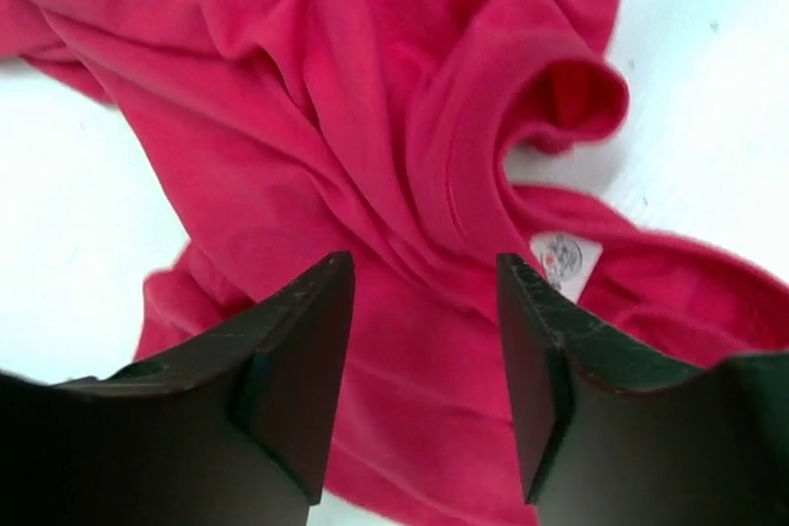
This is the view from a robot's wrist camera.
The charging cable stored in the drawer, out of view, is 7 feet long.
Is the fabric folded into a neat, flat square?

No, it isn't.

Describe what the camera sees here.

A crumpled piece of pinkish-red fabric lies spread across a plain white surface. Two dark gripper fingers reach in from the bottom corners, over the cloth. A small pale tag or patch with a round grey design shows among the folds near the right finger.

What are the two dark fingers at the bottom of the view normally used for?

They are used to grip and pick up objects.

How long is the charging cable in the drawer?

7 feet

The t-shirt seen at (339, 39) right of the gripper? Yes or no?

No.

